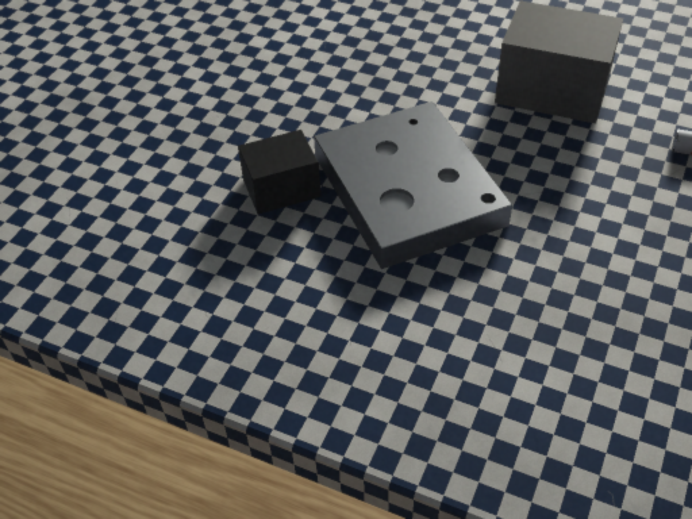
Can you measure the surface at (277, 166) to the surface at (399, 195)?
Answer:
7.4 cm
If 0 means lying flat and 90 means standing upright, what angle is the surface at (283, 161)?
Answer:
0 deg
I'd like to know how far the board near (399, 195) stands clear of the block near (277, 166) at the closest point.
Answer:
0.9 cm
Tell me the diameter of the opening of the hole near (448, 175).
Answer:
1.3 cm
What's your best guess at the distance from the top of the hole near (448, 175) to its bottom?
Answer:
0.4 cm
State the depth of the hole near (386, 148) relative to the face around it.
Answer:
0.3 cm
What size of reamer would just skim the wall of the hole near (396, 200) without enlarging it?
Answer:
2.0 cm
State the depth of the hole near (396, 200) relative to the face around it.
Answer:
0.3 cm
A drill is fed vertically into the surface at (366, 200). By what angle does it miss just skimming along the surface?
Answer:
90 deg
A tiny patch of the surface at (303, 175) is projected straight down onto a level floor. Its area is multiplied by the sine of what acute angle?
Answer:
1 deg
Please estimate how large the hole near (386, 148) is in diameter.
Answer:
1.4 cm
